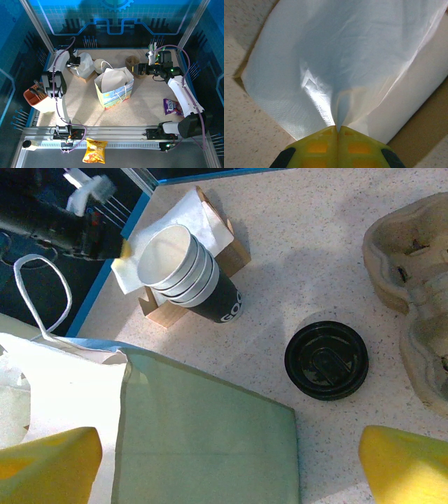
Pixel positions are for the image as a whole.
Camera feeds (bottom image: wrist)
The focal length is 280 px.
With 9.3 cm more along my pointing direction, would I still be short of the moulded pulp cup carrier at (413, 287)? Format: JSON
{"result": true}
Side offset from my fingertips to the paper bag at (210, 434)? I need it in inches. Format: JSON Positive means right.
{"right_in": -0.5}
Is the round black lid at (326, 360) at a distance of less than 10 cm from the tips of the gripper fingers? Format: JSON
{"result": false}
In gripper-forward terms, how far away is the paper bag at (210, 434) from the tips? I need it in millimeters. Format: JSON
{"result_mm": 68}
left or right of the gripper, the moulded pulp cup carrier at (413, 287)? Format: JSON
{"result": "right"}
